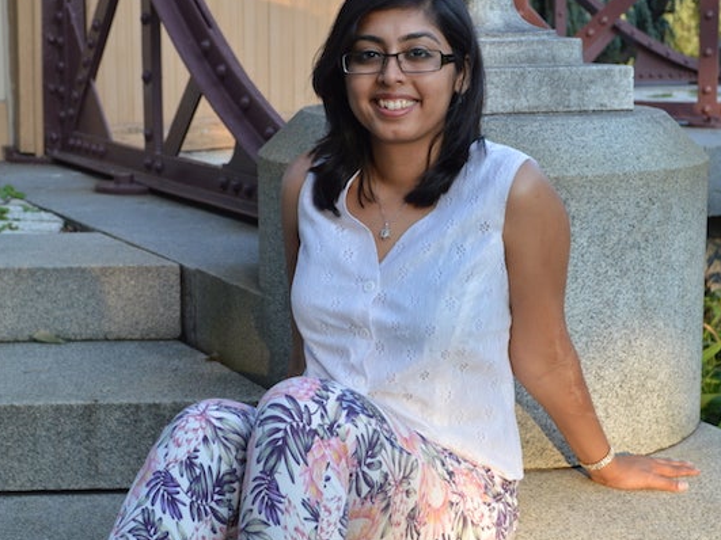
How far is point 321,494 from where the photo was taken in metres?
2.23

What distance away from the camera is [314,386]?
2.33 meters

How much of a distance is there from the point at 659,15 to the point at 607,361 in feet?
25.1

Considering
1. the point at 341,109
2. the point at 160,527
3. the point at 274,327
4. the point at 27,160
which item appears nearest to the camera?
the point at 160,527

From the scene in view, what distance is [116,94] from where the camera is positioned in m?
6.26

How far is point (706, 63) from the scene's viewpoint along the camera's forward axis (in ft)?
18.7

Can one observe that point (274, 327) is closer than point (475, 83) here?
No

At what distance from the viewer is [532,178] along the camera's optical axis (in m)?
2.52

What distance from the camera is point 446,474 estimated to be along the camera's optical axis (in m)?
2.47

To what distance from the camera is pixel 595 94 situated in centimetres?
316

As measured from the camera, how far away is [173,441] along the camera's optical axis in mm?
2342

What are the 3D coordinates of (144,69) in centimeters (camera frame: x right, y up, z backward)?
(-77, 72, -527)

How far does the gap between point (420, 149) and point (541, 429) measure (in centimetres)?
69

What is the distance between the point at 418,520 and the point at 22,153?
4288 mm

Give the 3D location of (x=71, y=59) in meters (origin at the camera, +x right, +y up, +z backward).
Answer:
(-1.19, 0.87, -6.03)

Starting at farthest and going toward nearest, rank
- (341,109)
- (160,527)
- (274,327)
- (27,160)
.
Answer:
(27,160) > (274,327) > (341,109) > (160,527)

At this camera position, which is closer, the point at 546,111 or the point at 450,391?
the point at 450,391

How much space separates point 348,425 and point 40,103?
424cm

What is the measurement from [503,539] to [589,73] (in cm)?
112

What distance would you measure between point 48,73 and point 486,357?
4.02 meters

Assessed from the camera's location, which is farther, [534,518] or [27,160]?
[27,160]

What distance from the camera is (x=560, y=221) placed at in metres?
2.53

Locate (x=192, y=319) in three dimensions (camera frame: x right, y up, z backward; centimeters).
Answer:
(-45, -13, -390)
